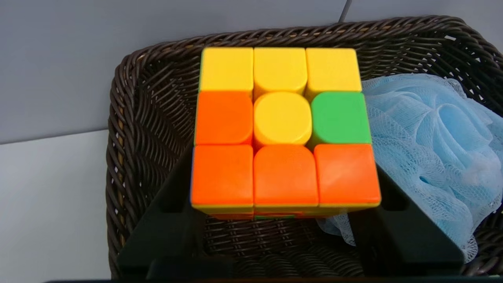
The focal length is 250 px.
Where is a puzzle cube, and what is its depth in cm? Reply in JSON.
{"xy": [283, 130], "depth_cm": 8.3}
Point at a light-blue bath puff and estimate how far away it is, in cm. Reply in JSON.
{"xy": [432, 133], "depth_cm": 14.7}
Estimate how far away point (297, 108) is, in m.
0.085
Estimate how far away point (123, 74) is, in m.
0.173
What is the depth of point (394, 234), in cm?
7.4
